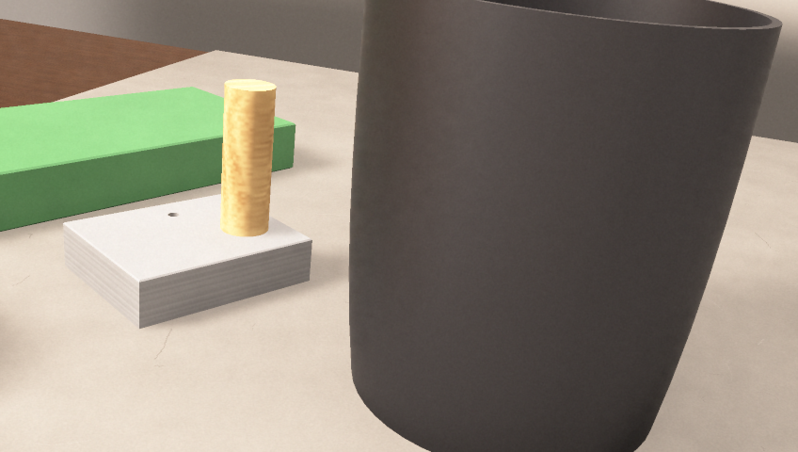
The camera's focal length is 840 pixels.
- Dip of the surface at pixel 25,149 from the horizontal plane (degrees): 0
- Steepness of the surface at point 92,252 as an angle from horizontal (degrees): 89
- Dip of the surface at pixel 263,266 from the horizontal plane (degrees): 90
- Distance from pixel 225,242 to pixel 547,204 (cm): 15
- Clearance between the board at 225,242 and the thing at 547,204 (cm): 4
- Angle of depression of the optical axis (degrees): 21
